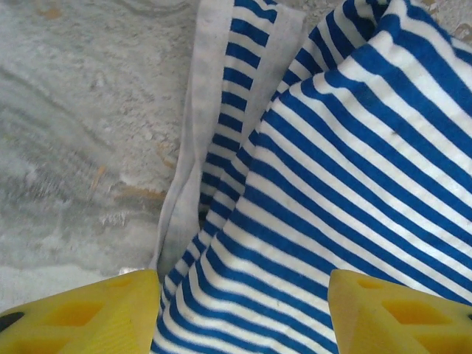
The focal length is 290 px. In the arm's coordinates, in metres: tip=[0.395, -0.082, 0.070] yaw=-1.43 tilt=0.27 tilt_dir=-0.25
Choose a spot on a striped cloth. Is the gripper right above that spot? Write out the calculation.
Striped cloth: at (349, 177)
Spot straight below the gripper: (238, 259)
Gap right in the picture ≈ 0.046 m
Gap up in the picture ≈ 0.030 m
Picture right, in the arm's axes = (cos(yaw), sin(yaw)) = (cos(-1.43), sin(-1.43)) = (0.140, -0.990)
Picture up, in the arm's axes = (-sin(yaw), cos(yaw)) = (0.990, 0.140)
Move = gap right × picture right + gap up × picture up = 0.046 × (0.140, -0.990) + 0.030 × (0.990, 0.140) = (0.036, -0.041) m
Target = tip + move = (0.395, -0.082) + (0.036, -0.041) = (0.431, -0.123) m
Distance to move = √(0.036² + (-0.041)²) = 0.055 m
Lined up (within 0.02 m)? 0.055 ≥ 0.02, so no
